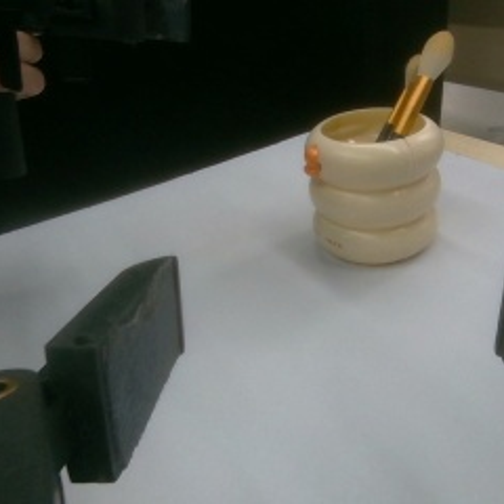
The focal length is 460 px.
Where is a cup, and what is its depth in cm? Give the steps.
Location: (374, 177)
Opposite edges: (309, 185), (439, 185)
Size in the image = 439 - 309 = 130 px
Physical size ≈ 9.7 cm
Depth = focal length · physical size / size in the image = 460 · 9.7 / 130 = 34.3 cm
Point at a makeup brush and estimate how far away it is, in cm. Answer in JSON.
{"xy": [435, 57], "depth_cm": 33.5}
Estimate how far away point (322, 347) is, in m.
0.296
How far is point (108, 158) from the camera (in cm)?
64.8
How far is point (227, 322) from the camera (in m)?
0.326
